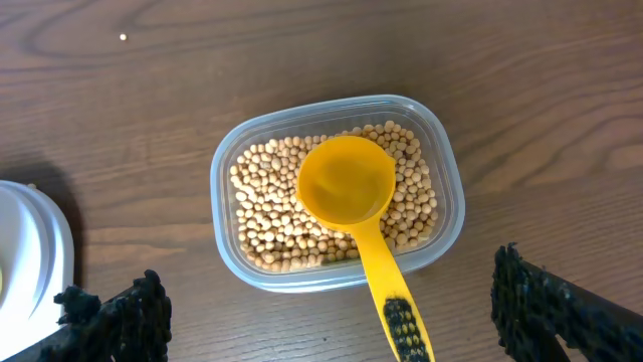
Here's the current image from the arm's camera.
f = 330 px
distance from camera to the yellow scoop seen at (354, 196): 233 millimeters
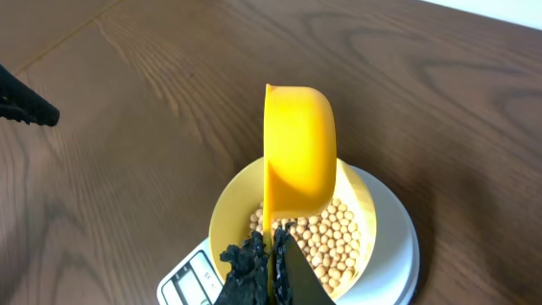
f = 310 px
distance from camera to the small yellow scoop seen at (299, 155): 104 millimeters
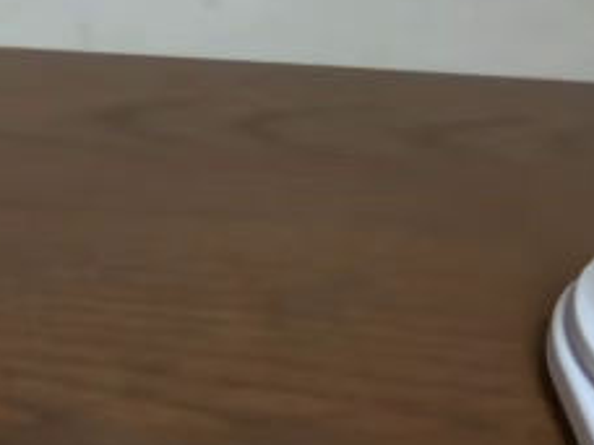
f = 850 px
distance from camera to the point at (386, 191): 477 millimeters
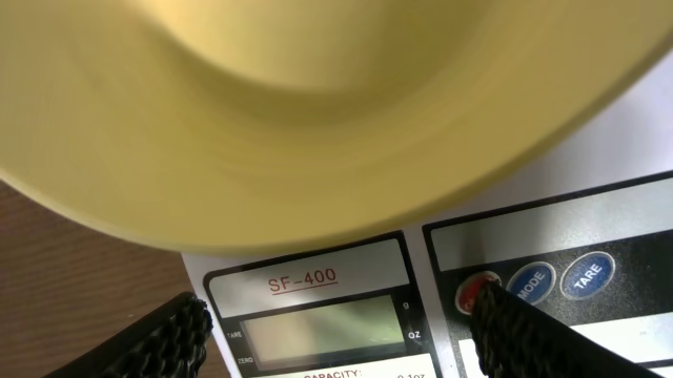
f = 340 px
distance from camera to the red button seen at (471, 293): 100 millimeters
